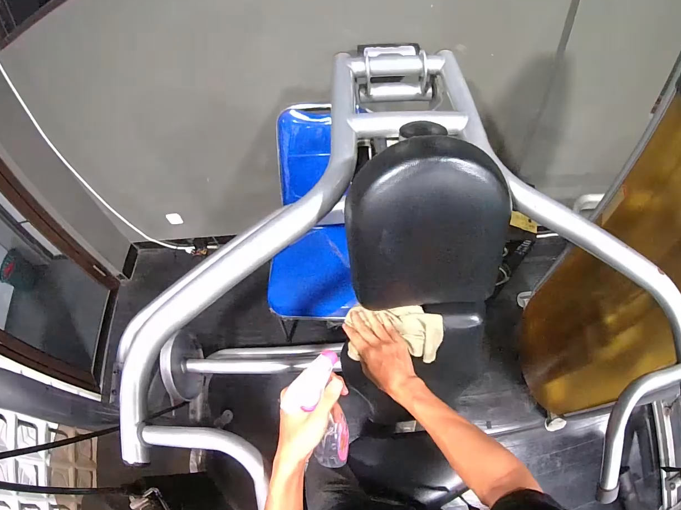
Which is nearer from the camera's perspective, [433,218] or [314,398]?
[314,398]

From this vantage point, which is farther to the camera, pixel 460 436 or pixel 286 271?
pixel 286 271

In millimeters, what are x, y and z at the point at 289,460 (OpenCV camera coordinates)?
(-64, 238, 343)

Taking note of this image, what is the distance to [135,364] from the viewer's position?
458 millimetres

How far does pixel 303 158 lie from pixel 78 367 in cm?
162.3

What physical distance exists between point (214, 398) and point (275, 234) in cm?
114.0

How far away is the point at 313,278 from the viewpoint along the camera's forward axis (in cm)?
107.1

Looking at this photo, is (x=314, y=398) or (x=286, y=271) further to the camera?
(x=286, y=271)

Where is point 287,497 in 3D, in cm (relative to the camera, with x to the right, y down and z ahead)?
(-7.0, 29.4, 33.6)

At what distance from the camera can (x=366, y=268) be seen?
49.9 cm

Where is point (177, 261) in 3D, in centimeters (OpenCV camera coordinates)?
(-92.2, 3.9, 178.2)

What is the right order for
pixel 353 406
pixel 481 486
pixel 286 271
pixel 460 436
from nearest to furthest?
pixel 481 486
pixel 460 436
pixel 286 271
pixel 353 406

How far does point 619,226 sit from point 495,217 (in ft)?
2.14

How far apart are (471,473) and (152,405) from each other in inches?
39.64

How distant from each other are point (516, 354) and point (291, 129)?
1.31 metres

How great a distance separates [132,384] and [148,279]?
152.2 centimetres

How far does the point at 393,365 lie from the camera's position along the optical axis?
538mm

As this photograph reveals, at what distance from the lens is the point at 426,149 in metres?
0.45

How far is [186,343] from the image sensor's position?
1.13 m

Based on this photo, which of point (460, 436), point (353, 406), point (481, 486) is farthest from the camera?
point (353, 406)

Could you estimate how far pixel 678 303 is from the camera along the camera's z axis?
0.38 metres

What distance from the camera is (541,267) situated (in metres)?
1.57

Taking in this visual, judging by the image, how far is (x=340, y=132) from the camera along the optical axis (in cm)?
58.9
